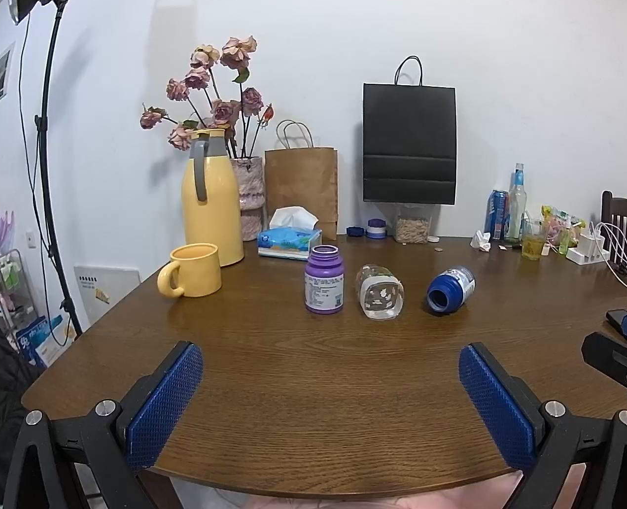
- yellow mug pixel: x=192, y=271
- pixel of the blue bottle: x=450, y=288
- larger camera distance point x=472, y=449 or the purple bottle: the purple bottle
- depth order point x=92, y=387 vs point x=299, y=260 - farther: point x=299, y=260
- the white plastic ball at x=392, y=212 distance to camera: white plastic ball not found
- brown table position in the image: x=331, y=386
